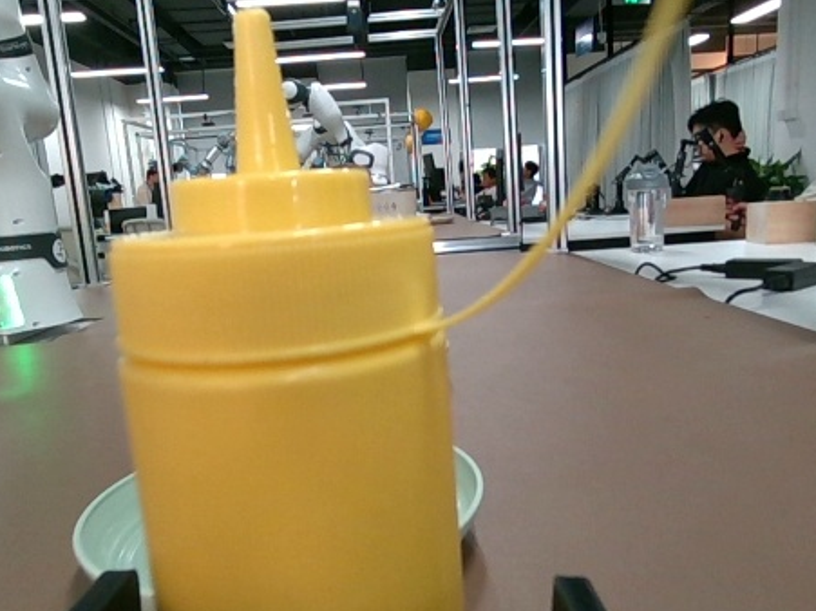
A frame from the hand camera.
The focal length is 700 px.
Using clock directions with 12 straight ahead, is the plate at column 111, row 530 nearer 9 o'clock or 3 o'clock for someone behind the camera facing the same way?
9 o'clock.
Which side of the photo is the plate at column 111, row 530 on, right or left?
Left.
